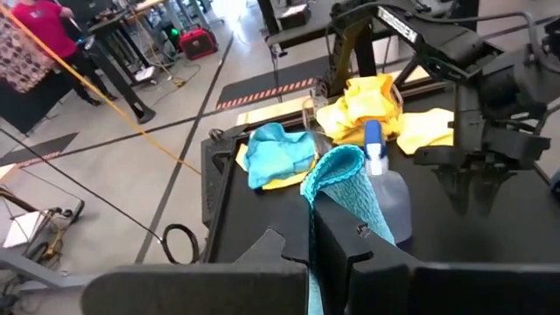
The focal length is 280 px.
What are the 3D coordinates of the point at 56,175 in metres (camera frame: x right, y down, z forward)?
(-2.543, 0.163, 3.155)

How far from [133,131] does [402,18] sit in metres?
3.426

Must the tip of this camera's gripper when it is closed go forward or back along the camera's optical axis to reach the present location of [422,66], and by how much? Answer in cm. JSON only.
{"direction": "forward", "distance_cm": 33.8}

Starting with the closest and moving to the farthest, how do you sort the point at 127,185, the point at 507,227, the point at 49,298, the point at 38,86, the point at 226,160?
the point at 507,227 → the point at 226,160 → the point at 49,298 → the point at 127,185 → the point at 38,86

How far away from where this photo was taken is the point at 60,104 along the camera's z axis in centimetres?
496.3

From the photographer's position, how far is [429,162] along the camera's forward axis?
0.400 m

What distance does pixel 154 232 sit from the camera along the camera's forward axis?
2.039 meters

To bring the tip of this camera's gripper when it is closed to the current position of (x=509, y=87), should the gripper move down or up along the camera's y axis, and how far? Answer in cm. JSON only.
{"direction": "up", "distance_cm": 11.1}

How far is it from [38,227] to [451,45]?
2.997m

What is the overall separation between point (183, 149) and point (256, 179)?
6.880 ft

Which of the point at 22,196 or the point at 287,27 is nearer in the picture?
the point at 287,27

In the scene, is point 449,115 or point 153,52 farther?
point 153,52

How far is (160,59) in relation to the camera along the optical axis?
4.420m

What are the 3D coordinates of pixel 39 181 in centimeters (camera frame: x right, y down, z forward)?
(-275.6, 23.4, 318.4)

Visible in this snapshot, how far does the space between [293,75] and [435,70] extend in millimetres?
2581

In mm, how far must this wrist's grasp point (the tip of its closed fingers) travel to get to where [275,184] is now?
667

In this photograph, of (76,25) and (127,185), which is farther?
(76,25)

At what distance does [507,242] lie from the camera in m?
0.501

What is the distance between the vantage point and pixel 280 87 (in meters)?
2.827

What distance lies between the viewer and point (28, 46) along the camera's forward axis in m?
4.526

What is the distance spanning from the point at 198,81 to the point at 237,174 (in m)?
3.127

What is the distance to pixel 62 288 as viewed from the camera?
6.273 feet

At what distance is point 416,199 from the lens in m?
0.621

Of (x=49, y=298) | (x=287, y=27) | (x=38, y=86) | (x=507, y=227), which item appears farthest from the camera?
(x=38, y=86)

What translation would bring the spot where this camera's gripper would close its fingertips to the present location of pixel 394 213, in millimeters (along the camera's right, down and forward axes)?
(189, 74, 393)

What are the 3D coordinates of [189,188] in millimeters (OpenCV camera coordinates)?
(-736, 219, 2242)

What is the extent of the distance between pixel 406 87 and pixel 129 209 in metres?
2.273
